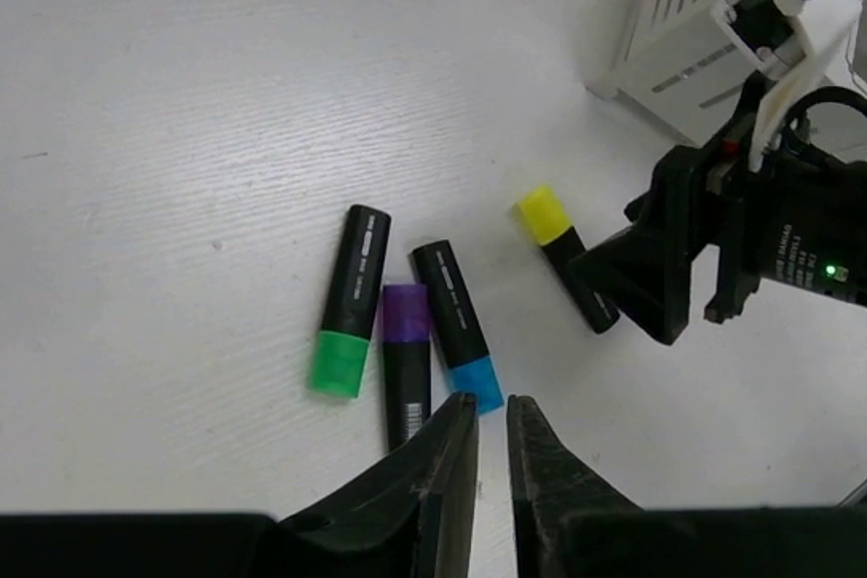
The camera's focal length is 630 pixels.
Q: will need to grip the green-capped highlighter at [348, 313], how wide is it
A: 1.0 inches
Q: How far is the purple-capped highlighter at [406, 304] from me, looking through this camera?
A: 13.5 inches
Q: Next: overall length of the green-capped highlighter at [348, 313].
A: 4.0 inches
